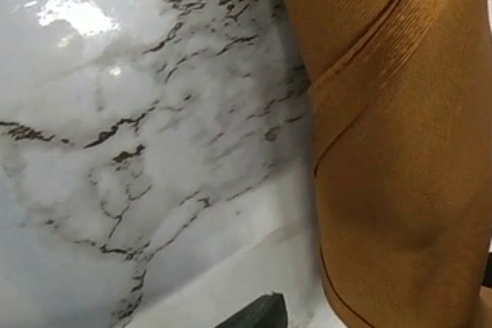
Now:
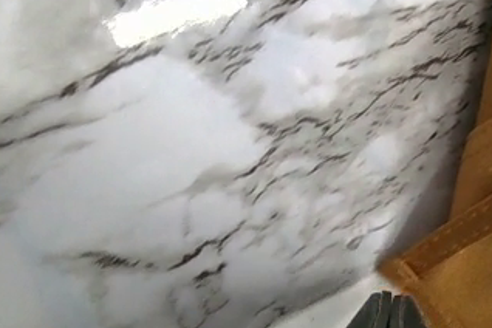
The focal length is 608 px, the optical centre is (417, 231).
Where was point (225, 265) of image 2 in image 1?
[143, 147]
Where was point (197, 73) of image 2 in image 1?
out of view
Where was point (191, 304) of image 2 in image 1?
[113, 187]
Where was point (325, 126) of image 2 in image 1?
[229, 4]
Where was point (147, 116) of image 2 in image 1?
out of view
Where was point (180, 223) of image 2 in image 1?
[92, 97]
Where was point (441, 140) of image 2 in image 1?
hidden
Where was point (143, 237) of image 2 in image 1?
[55, 109]
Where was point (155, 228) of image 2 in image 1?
[67, 100]
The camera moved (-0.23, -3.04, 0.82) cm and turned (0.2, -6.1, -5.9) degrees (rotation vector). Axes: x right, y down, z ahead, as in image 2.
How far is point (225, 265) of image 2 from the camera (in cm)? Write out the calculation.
Match in image 1: (143, 147)
Lens distortion: small
With the camera's turn undone = (143, 147) rotated by (-0.2, 6.1, 5.9) degrees = (227, 129)
Shift in y = 129 - 265 = -136 px
Pixels from centre = 129 - 231 = -102 px
Depth = (focal length * move down - pixels from centre * move ahead) / shift = (608 * (-3.04) - (-102) * 0.82) / (-136) = (-1848.32 - (-83.64)) / (-136) = -1764.68 / (-136) = 13.0 cm
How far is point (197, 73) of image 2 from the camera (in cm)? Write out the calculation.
Match in image 1: out of view, so can't triangulate
Depth ~ 10.5 cm
